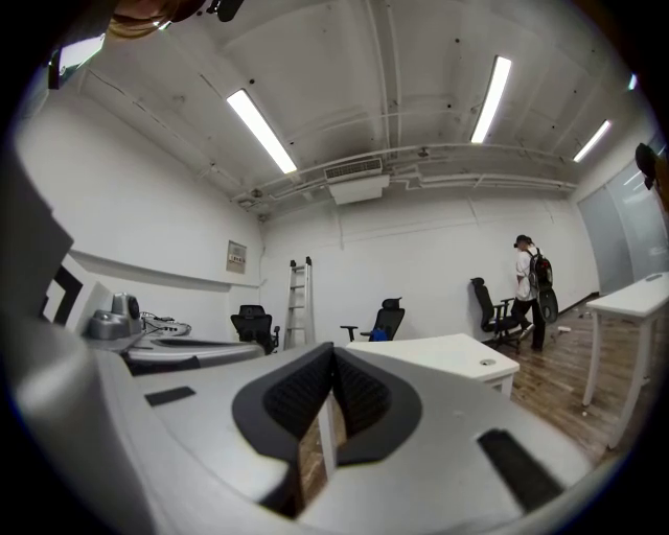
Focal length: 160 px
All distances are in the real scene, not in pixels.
What is the distance between pixel <393, 214> and pixel <477, 229>, measured point to point? 1.64 m.
What is the distance between pixel <328, 213> and pixel <275, 183>, measured point to point? 1.20 m.
What is the distance between pixel <299, 247> and pixel <418, 333>, measured point to point? 2.71 m.
